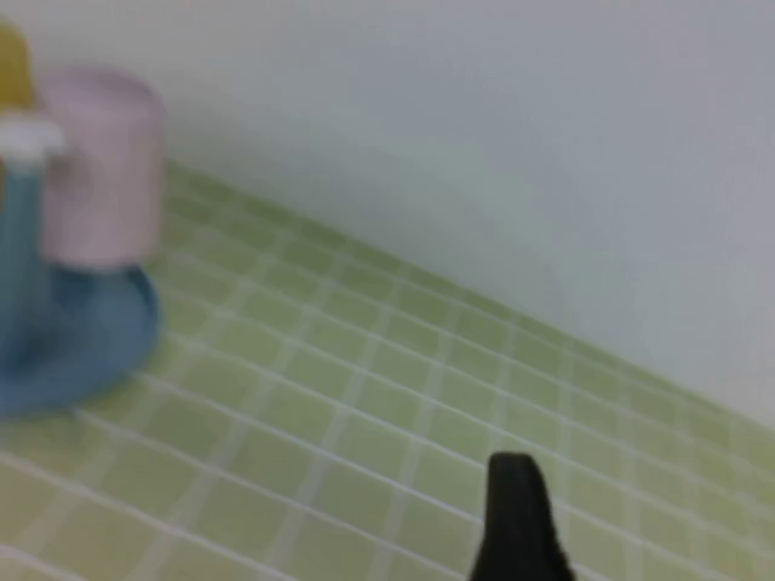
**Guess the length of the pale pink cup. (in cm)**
9.9 centimeters

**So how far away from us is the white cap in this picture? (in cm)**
30.4 centimeters

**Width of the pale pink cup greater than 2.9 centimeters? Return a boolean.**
true

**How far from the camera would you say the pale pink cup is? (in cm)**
35.4 centimeters

